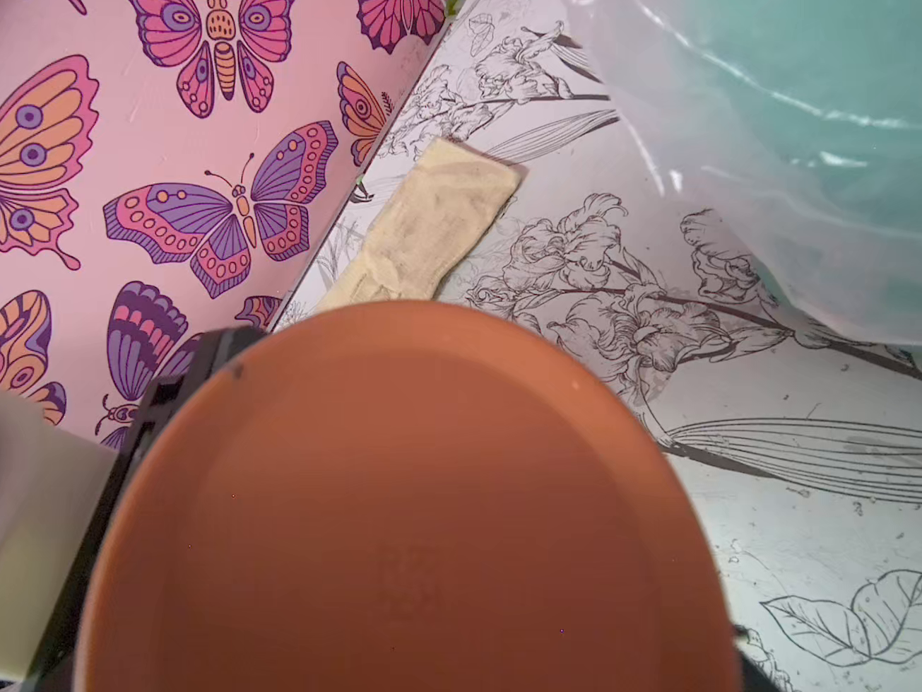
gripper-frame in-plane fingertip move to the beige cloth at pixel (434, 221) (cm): right by 3, down by 4
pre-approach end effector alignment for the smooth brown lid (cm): right by 0, up by 3
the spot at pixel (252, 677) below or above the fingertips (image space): below
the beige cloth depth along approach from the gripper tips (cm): 41
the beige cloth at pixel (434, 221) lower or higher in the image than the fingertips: higher
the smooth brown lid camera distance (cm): 7
